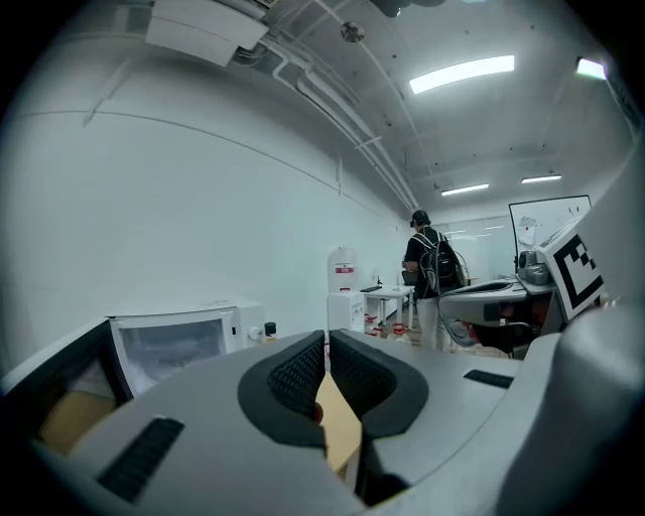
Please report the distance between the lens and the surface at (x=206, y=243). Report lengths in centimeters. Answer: 83.2 centimeters
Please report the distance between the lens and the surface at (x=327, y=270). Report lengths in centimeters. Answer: 167.8 centimeters
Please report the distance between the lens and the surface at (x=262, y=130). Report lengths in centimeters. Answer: 116.5 centimeters
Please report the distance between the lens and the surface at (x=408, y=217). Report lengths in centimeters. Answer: 481.0 centimeters
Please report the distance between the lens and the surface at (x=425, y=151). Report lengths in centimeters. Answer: 299.3 centimeters
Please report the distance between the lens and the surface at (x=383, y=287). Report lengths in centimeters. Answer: 244.8 centimeters
